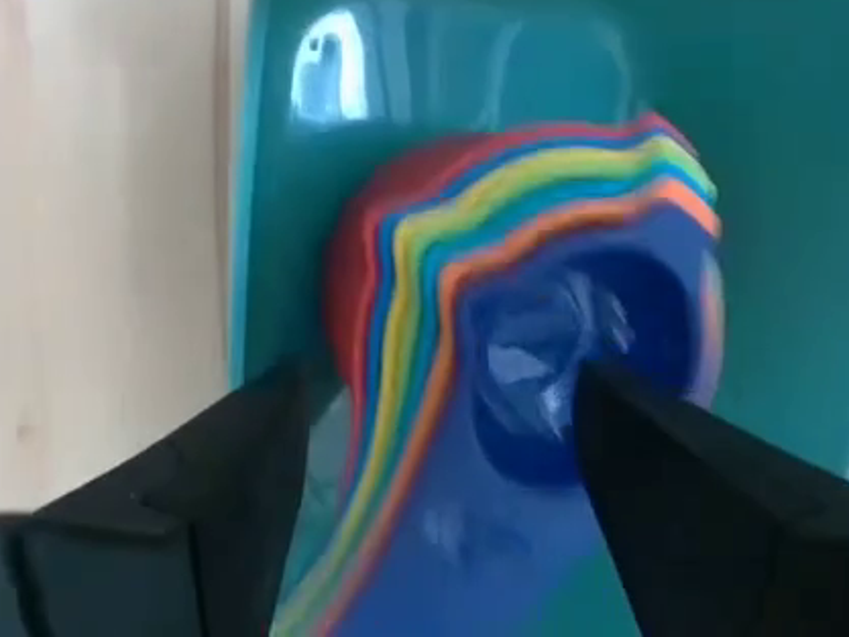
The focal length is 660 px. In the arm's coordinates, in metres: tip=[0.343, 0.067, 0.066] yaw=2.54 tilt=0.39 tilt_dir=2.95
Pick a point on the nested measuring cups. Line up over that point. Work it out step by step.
Nested measuring cups: pixel (540, 292)
Going straight down, the gripper lands at: (440, 378)
Error right in the picture ≈ 0.016 m
Error up in the picture ≈ 0.015 m
Picture right, in the arm's axes = (cos(yaw), sin(yaw)) = (cos(2.54), sin(2.54)) = (-0.824, 0.566)
Picture up, in the arm's axes = (-sin(yaw), cos(yaw)) = (-0.566, -0.824)
Move = error right × picture right + error up × picture up = 0.016 × (-0.824, 0.566) + 0.015 × (-0.566, -0.824) = (-0.022, -0.003) m
New position = tip + move = (0.343, 0.067) + (-0.022, -0.003) = (0.321, 0.064) m
Distance to move = √((-0.022)² + (-0.003)²) = 0.022 m
Lined up before the move (within 0.02 m)? 0.022 ≥ 0.02, so no
